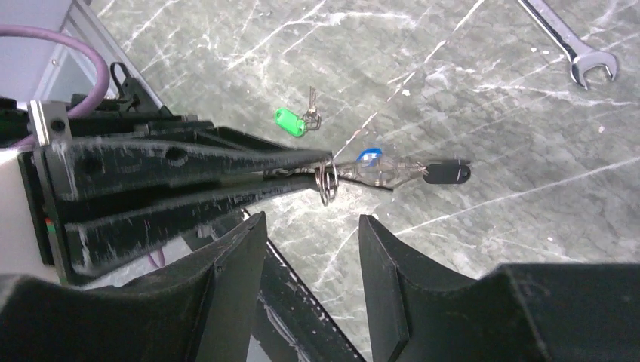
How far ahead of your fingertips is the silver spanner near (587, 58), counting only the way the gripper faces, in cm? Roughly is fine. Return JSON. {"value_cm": 18}
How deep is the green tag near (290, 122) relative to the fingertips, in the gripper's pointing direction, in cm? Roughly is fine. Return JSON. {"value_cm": 24}
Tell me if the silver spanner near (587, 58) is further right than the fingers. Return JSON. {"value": true}
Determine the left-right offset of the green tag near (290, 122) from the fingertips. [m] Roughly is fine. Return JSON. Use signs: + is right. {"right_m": -0.04}
